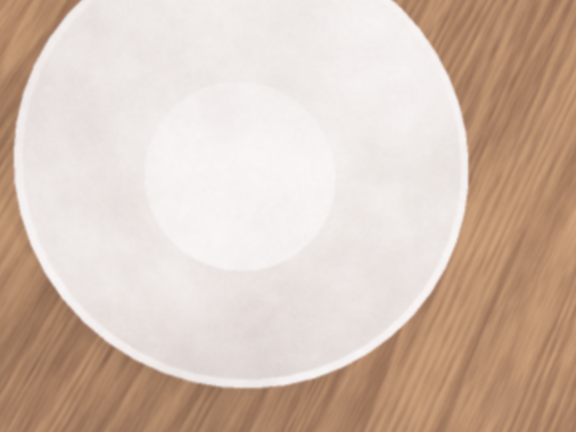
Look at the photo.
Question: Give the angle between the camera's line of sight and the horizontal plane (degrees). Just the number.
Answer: 78

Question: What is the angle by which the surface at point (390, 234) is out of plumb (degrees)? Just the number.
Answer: 47

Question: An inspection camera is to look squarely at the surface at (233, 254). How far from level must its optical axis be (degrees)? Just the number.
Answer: 90

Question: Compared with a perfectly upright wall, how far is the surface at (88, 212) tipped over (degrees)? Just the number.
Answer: 47

